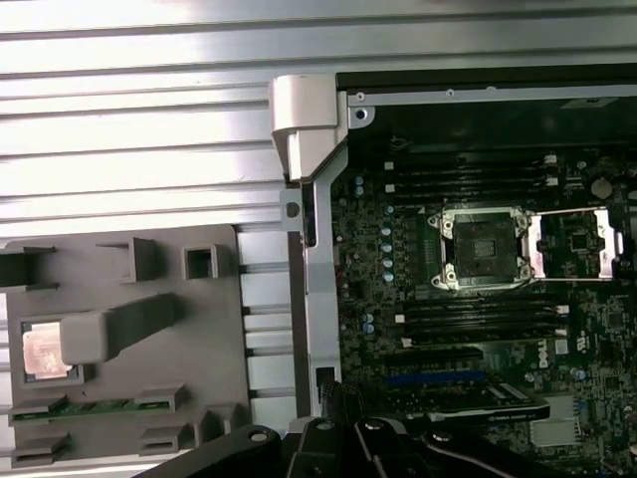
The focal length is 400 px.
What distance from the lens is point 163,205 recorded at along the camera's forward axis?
379mm

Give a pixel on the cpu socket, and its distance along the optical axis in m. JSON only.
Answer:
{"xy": [488, 248], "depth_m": 0.362}

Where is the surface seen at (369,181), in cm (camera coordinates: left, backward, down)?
(-4.8, -36.2, -5.7)

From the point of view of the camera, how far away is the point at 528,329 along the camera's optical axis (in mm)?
358

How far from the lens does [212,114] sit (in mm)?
381

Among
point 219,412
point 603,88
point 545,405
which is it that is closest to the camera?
point 603,88

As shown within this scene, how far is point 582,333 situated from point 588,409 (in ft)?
0.232

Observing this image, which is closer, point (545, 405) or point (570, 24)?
point (545, 405)

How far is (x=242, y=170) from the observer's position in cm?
38.0

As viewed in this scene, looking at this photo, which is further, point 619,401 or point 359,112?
point 619,401

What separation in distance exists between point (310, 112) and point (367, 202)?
162 millimetres

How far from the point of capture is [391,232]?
36.2 cm

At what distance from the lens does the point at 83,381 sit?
354mm

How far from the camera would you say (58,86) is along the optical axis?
37.9 centimetres

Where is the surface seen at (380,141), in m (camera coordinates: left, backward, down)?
(-0.052, -0.324, -0.084)

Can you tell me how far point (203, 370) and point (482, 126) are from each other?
0.315 metres

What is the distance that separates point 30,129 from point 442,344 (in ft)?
1.449

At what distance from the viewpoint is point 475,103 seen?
218 mm
